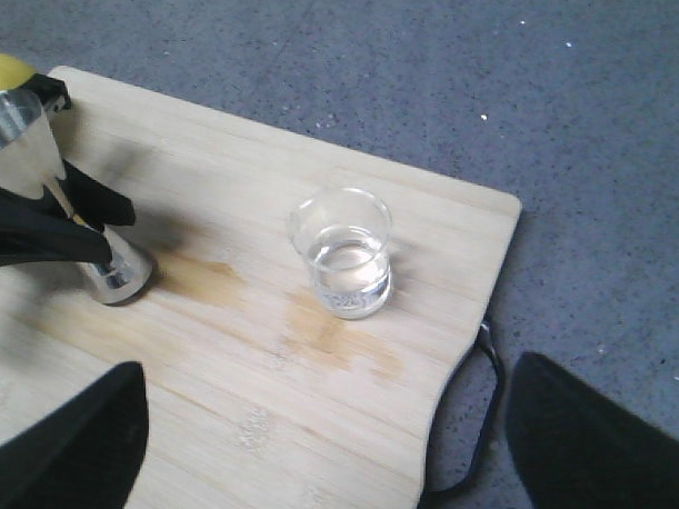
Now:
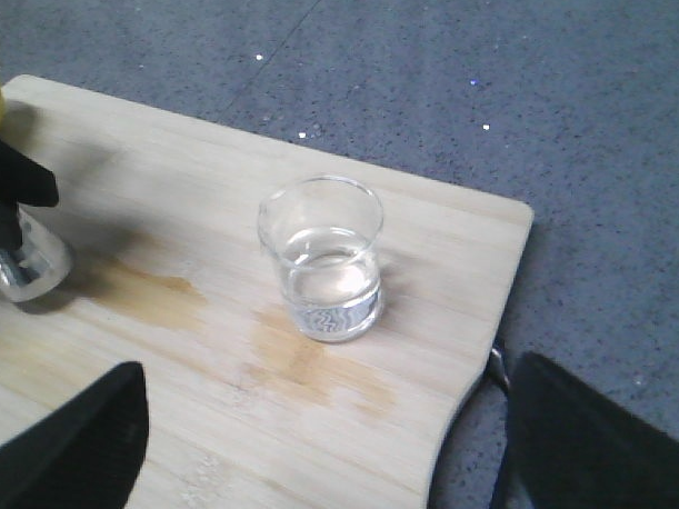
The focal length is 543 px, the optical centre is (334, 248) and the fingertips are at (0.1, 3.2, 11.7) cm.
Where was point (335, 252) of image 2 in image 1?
[352, 244]
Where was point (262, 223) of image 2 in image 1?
[292, 228]
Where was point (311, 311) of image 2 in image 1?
[335, 296]
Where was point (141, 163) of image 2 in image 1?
[179, 157]
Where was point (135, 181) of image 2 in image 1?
[175, 174]
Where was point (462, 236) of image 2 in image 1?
[459, 226]
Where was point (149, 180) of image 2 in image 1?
[187, 173]
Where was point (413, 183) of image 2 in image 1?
[418, 177]
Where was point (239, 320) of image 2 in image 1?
[274, 300]
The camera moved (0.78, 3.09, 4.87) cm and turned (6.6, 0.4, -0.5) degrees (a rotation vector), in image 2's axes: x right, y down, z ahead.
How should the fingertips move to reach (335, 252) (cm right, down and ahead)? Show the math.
Match in image 1: (352, 244)
Lens distortion: small
With the camera's turn undone = (352, 244) rotated by (-6.6, -0.4, 0.5) degrees = (348, 307)
Shift in y = 307 - 252 = 55 px
Pixels from centre = 307 - 248 = 59 px
Depth = (focal length · move down - pixels from centre · move ahead) / shift = (543 · 3.09 - 59 · 4.87) / 55 = (1677.87 - 287.33) / 55 = 1390.54 / 55 = 25.3 cm
Right of the camera = (x - centre x) · depth / focal length = (335 - 334) · 25.3 / 543 = 0.0 cm
Down from the camera = (y - centre y) · depth / focal length = (252 - 248) · 25.3 / 543 = 0.2 cm
From the fingertips = (right, down, depth) - fingertips = (0.0, 0.2, 25.3) - (0.1, 3.2, 11.7) = (-0.1, -3.0, 13.6) cm
Between the fingers? no
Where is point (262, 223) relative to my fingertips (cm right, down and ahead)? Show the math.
Match in image 1: (292, 228)
Lens distortion: small
With the camera's turn undone = (292, 228) rotated by (-6.6, -0.4, 0.5) degrees = (288, 290)
Shift in y = 290 - 223 = 67 px
Pixels from centre = 290 - 248 = 42 px
Depth = (focal length · move down - pixels from centre · move ahead) / shift = (543 · 3.09 - 42 · 4.87) / 67 = (1677.87 - 204.54) / 67 = 1473.33 / 67 = 22.0 cm
Right of the camera = (x - centre x) · depth / focal length = (262 - 334) · 22.0 / 543 = -2.9 cm
Down from the camera = (y - centre y) · depth / focal length = (223 - 248) · 22.0 / 543 = -1.0 cm
From the fingertips = (right, down, depth) - fingertips = (-2.9, -1.0, 22.0) - (0.1, 3.2, 11.7) = (-3.0, -4.2, 10.3) cm
Between the fingers? no
